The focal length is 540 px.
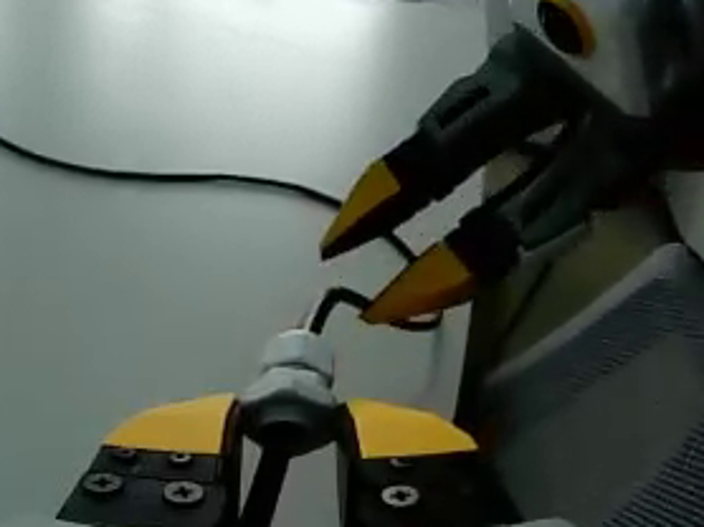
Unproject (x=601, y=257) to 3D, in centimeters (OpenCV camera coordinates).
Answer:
(99.4, 1.2, 197.9)

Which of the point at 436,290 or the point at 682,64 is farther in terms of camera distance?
the point at 436,290

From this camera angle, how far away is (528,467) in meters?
0.312

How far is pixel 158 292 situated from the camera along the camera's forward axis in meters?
0.361

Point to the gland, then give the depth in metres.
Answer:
(295, 378), 0.122 metres

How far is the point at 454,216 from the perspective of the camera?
522 millimetres

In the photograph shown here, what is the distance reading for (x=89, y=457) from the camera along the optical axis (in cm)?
25.8

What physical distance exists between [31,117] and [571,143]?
20.42 inches

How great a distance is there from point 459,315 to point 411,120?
33.5 centimetres

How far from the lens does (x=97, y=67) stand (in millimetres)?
597

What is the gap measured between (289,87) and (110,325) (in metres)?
0.444

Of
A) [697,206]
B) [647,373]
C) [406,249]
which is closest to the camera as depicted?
[647,373]

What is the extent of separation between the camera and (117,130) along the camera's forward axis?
498mm

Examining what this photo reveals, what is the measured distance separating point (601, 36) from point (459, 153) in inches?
3.31

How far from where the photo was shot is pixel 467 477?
86 millimetres

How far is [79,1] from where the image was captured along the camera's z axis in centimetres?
77.4

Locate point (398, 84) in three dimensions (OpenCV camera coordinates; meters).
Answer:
(0.072, -0.259, 0.755)
